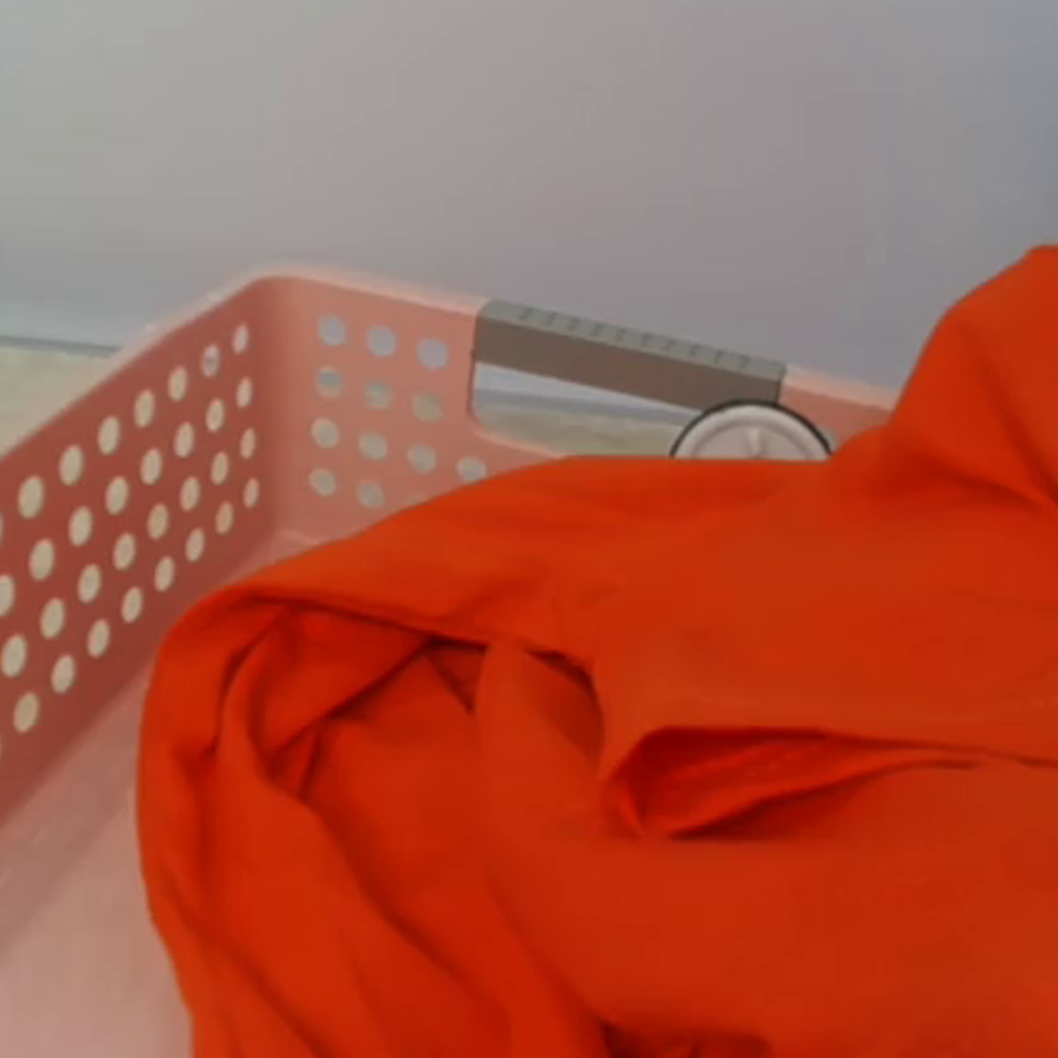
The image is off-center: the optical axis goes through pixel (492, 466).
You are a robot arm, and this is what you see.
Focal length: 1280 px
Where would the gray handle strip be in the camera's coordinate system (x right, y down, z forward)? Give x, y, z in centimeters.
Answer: (3.5, -3.0, 33.2)
